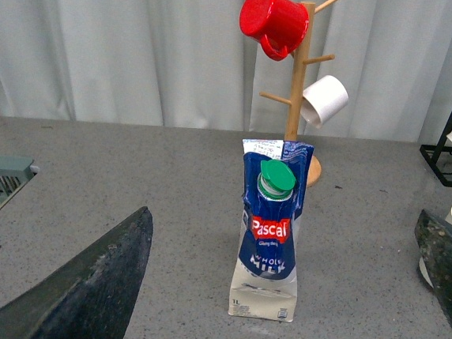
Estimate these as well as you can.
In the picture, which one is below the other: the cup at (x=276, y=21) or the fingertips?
the fingertips

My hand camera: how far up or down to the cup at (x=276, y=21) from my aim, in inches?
up 0.9 in

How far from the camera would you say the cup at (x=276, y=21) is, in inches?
15.9 in

